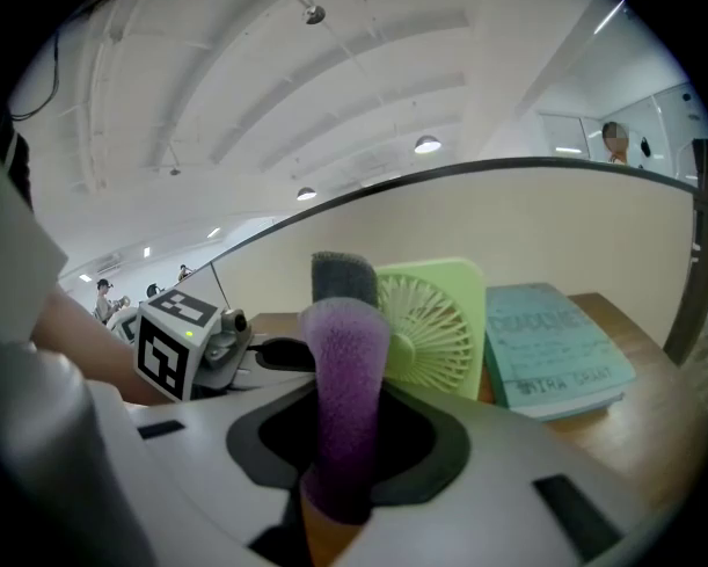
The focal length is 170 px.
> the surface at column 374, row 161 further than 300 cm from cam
yes
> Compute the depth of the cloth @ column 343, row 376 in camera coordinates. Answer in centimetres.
about 7.9 cm
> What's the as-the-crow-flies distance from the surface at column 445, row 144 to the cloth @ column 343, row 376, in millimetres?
about 5626 mm
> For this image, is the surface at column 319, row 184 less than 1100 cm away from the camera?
yes
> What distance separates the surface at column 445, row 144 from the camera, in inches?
about 141.1 in
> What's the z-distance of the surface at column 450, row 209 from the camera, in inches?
about 11.0 in
